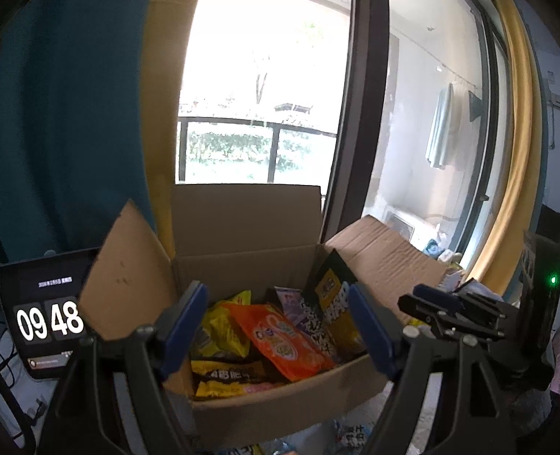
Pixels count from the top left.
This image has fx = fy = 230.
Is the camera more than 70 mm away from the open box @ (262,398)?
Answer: Yes
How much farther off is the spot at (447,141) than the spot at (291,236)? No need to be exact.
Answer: That's about 784 mm.
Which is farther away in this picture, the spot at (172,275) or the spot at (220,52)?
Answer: The spot at (220,52) is the farther one.
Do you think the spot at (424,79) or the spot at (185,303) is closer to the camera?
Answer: The spot at (185,303) is closest.
